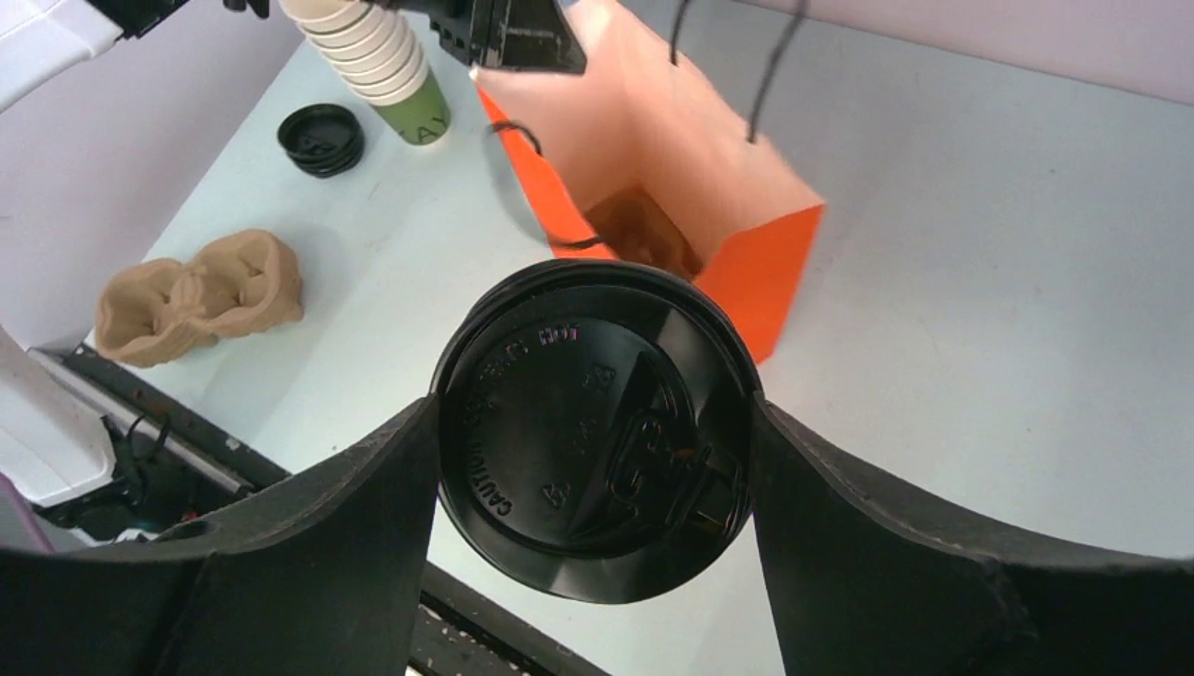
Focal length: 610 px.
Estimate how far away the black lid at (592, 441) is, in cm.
14.6
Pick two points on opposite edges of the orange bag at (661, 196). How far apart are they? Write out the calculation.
Physical size ≈ 26.0 cm
Endpoints: (541, 73), (783, 321)
Apparent size = sqrt((783 - 541)^2 + (321 - 73)^2) = 347 px
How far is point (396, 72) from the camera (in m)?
0.602
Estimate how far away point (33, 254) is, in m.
0.700
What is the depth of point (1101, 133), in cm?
58.4
